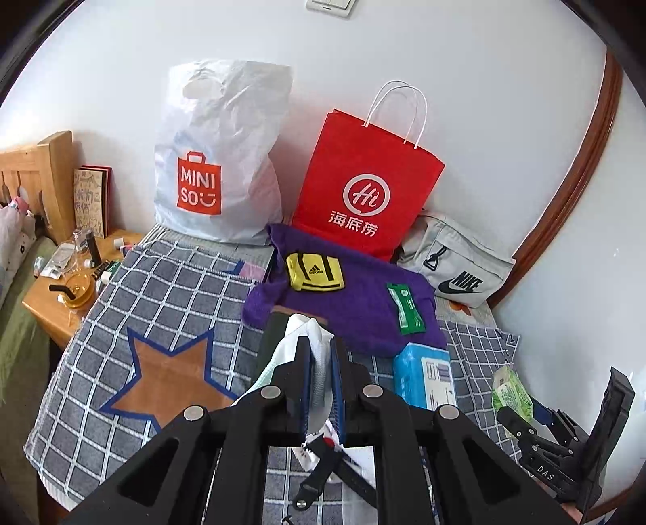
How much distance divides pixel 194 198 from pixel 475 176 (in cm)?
62.0

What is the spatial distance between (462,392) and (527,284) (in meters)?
0.512

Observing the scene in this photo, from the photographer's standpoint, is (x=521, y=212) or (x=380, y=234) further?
(x=521, y=212)

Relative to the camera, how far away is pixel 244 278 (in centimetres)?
40.3

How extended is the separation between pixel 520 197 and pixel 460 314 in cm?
39.8

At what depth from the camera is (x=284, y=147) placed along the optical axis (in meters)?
0.465

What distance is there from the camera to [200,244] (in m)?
0.418

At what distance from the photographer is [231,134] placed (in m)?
0.278

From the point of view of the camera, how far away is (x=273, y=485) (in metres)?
0.206

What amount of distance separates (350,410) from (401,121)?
1.758 feet

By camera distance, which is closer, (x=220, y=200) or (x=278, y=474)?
(x=278, y=474)

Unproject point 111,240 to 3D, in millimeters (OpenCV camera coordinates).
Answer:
(-622, -122, 541)

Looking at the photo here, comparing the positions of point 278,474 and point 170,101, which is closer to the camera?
point 278,474

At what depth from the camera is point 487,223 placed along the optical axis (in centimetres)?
58.1

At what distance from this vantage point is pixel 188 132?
0.266m

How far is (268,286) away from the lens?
364mm

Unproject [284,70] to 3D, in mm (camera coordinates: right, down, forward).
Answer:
(-45, -267, 230)

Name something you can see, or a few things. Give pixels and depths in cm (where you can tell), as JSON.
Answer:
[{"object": "white glove", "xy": [313, 329], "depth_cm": 10.6}, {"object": "checked bedspread", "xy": [169, 291], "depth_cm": 33.4}, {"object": "white Miniso bag", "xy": [218, 161], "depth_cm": 29.7}, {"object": "cluttered wooden nightstand", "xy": [59, 314]}, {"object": "blue tissue pack", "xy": [425, 375], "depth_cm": 31.6}]
